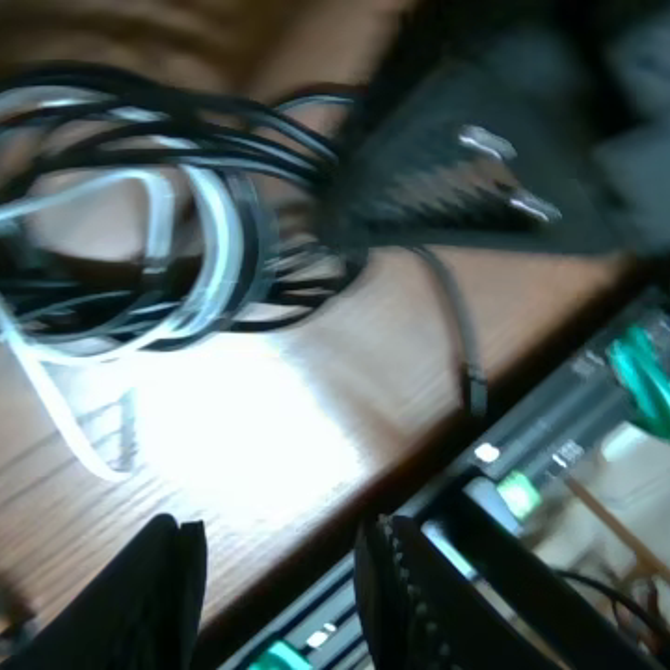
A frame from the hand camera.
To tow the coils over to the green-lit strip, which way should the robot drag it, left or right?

right

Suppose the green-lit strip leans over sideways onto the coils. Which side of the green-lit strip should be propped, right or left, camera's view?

left

